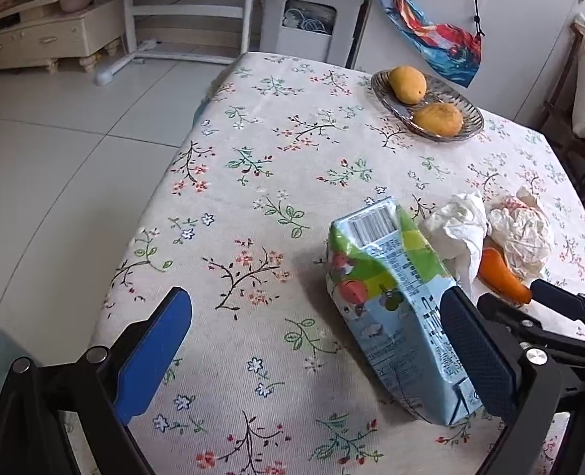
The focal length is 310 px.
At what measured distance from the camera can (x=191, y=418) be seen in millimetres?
137

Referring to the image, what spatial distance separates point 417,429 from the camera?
0.144 metres

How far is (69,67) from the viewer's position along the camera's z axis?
3.532 ft

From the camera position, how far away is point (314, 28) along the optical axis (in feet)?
3.161

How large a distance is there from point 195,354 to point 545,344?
7.49 inches

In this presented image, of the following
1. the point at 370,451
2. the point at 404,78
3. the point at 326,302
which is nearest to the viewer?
the point at 370,451

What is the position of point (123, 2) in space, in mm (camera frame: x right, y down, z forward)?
(-767, -979, 904)

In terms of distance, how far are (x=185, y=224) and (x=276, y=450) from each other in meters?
0.152

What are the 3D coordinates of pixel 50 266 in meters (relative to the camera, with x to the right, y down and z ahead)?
(-0.587, 0.089, 0.582)

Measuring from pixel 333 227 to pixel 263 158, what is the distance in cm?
11.5

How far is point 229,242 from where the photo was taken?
0.660ft

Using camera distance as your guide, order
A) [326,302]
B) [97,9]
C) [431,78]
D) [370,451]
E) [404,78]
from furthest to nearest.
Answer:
[97,9], [431,78], [404,78], [326,302], [370,451]

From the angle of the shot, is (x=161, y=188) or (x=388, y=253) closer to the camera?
(x=388, y=253)

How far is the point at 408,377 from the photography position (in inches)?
5.25

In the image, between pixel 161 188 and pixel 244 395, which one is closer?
pixel 244 395

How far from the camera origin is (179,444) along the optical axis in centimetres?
12.6

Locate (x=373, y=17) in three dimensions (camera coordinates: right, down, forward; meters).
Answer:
(0.280, -0.772, 0.871)

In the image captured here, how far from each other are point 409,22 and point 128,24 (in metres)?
1.179

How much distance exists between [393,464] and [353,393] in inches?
2.01

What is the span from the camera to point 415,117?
29.9 cm

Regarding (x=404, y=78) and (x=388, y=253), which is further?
(x=404, y=78)

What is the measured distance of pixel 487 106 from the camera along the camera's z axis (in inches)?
41.77

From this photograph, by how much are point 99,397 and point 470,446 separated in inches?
7.69
